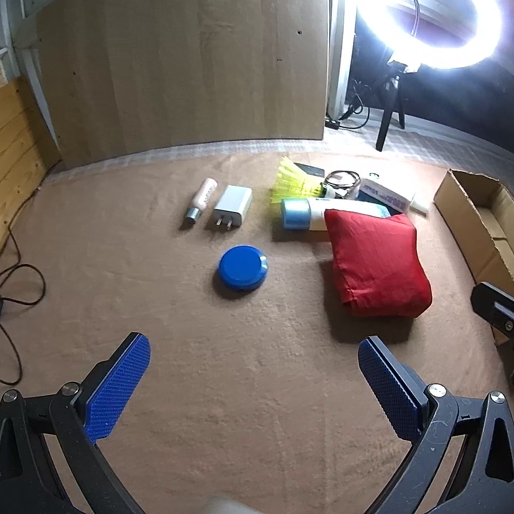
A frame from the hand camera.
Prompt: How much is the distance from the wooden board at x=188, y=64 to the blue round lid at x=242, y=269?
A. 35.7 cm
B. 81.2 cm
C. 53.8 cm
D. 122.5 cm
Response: A

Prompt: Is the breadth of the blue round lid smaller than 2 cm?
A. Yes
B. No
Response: B

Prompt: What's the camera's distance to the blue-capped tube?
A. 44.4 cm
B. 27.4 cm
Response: B

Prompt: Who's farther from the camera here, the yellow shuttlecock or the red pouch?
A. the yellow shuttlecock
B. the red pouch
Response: A

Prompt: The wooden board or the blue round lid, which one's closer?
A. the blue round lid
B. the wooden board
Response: A

